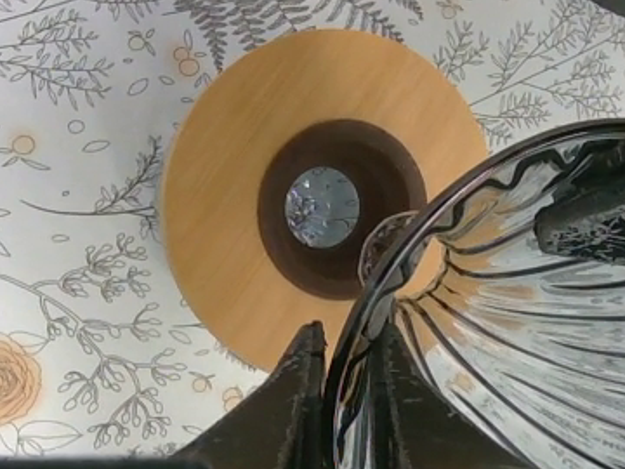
### distance from camera to the spot at (125, 409) in inches?
12.5

### distance from camera to the spot at (23, 424) in inches?
11.9

### distance from camera to the spot at (261, 322) in inches?
8.8

### distance from camera to the spot at (301, 431) in inches?
3.6

### distance from camera to the spot at (341, 127) in inches?
9.0

### distance from camera to the spot at (398, 278) in inches?
5.1

### Could you estimate how far the spot at (110, 304) is from the camera in inches?
12.3

